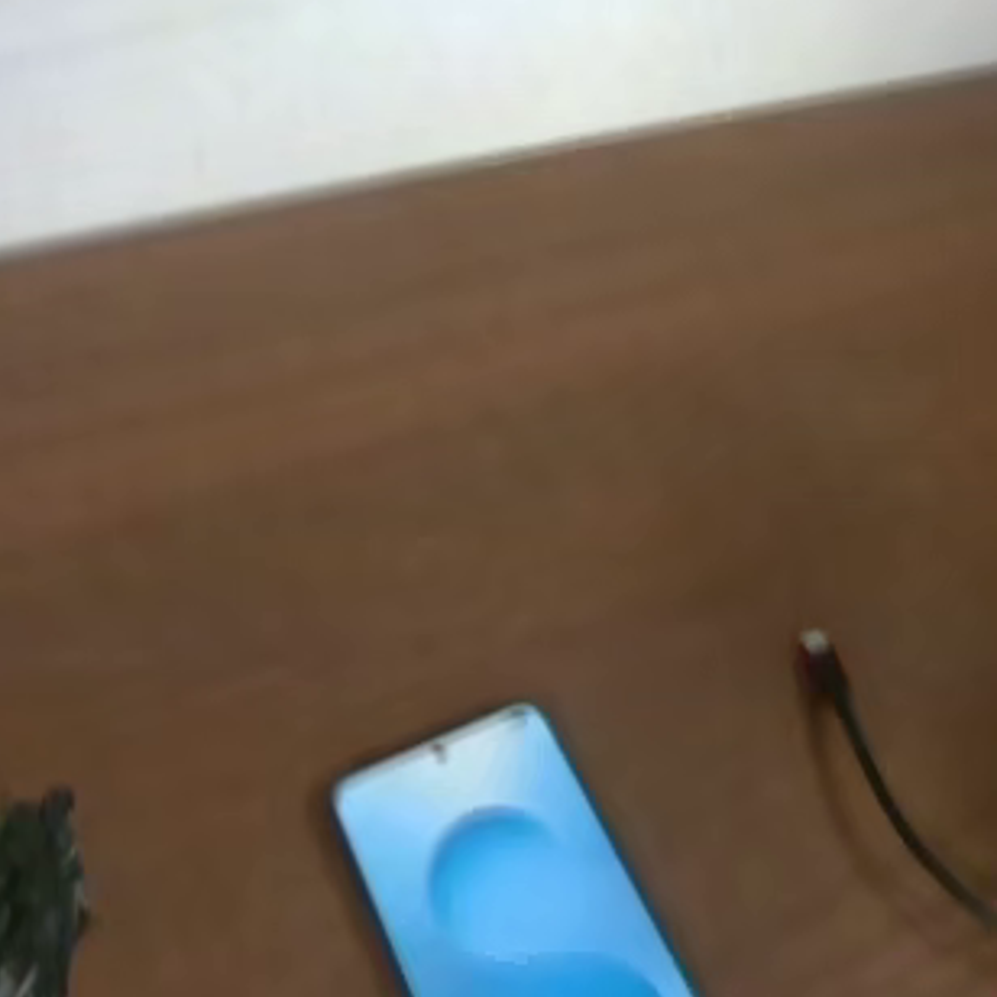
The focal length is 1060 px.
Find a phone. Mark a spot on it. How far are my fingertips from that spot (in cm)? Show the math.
Where the fingertips would meet: pixel (567, 873), depth ≈ 9.5 cm
Phone: pixel (545, 979), depth ≈ 30.0 cm
Forward = object depth − fingertip depth = 30.0 − 9.5 = 20.5 cm
Right of the fingertips ≈ -0.8 cm
Down from the fingertips ≈ 10.3 cm
Total distance = √(forward² + right² + down²) = √(20.5² + (-0.8)² + 10.3²) = 23.0 cm
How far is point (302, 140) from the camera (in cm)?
47.2
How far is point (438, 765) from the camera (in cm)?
33.2
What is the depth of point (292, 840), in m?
0.319
